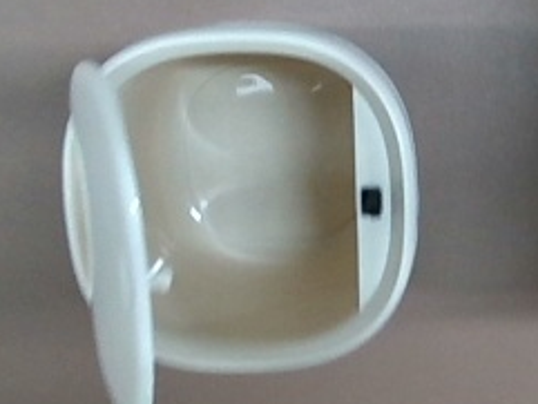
<question>I need the width of the trash can. Report lengths in mm. Digits only.</question>
<answer>135</answer>
<question>The trash can is how far from the camera? Report lengths in mm. Digits only.</question>
<answer>460</answer>
